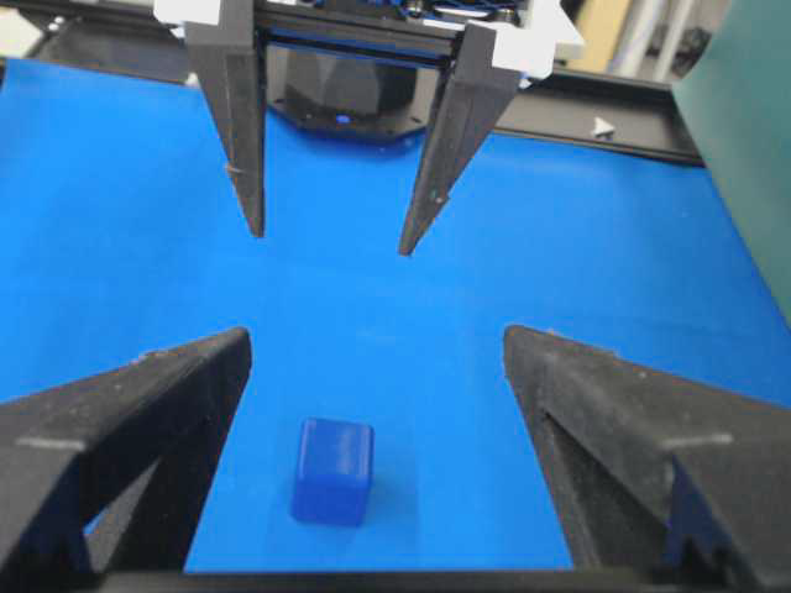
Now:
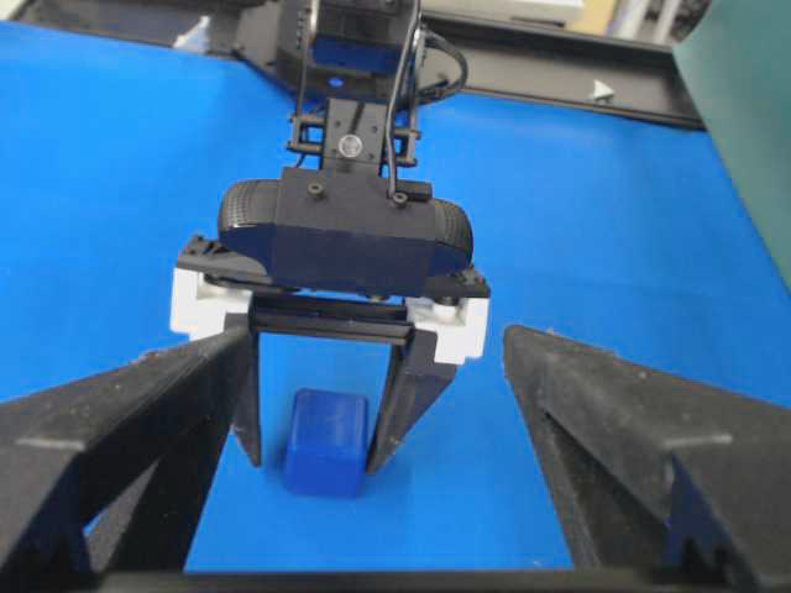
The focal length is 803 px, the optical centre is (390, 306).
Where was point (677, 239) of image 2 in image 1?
[677, 273]
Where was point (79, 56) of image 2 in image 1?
[94, 93]
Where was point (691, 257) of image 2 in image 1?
[691, 291]
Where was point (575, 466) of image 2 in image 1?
on the gripper
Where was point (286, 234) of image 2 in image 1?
moved
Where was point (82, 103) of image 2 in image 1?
[96, 138]
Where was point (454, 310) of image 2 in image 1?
moved
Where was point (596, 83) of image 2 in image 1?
[596, 120]
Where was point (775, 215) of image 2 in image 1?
[773, 250]
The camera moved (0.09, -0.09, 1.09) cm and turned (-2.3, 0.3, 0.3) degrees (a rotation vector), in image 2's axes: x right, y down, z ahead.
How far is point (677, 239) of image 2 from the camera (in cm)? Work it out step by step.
In image 1: (677, 273)
Lens distortion: small
Corrected for the turn = (677, 273) rotated by (2.3, -0.3, -0.3) degrees = (673, 239)
Shift in x = 673 − 677 = -4 px, too small to triangulate
Depth by eye ≈ 64.4 cm
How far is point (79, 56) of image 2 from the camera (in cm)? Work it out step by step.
In image 1: (94, 93)
Lens distortion: small
Corrected for the turn = (94, 93) rotated by (2.3, -0.3, -0.3) degrees = (85, 59)
Shift in x = 85 − 79 = 6 px, too small to triangulate
Depth by eye ≈ 68.5 cm
